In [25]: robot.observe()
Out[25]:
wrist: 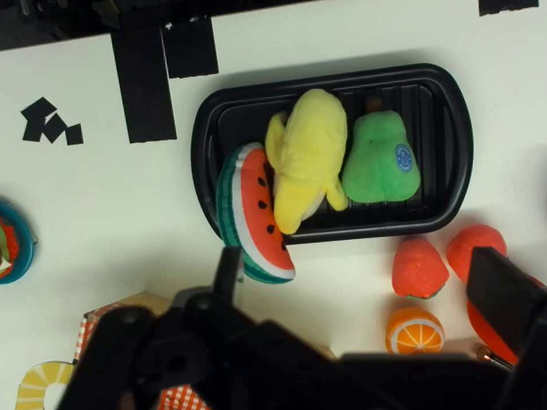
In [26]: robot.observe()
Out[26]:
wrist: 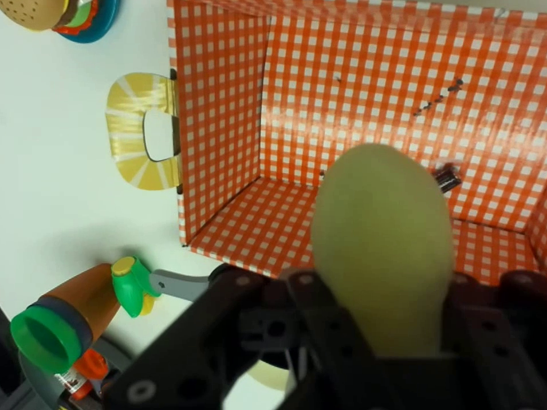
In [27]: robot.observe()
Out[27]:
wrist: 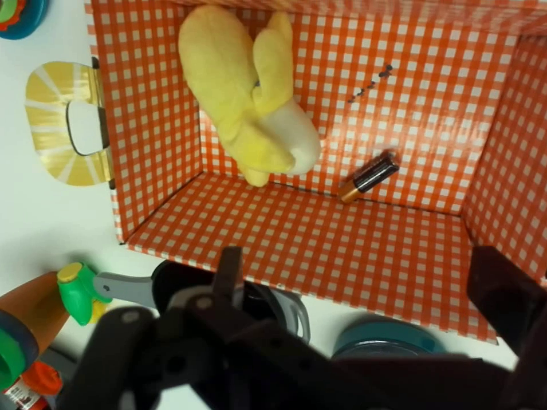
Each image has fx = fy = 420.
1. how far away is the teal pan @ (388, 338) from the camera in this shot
It's 37.3 cm away.
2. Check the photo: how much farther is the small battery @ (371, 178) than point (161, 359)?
Just about 20.0 cm.
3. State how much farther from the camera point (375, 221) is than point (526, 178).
7.9 cm, approximately.
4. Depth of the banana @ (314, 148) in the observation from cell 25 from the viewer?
Depth: 35.4 cm.
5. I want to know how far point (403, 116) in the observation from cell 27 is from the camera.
Maybe 29.4 cm.
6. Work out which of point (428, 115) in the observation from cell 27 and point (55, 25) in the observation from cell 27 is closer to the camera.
Point (428, 115) in the observation from cell 27 is nearer.
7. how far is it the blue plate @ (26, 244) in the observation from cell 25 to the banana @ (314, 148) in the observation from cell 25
roughly 33.3 cm
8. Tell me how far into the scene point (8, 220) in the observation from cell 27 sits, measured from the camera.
Around 47.8 cm.
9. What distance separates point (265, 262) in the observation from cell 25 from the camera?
Approximately 36.7 cm.
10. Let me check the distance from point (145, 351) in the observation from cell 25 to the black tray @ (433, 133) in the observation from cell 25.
It's about 36.3 cm.
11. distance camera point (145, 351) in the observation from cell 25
Somewhere near 9.9 cm.
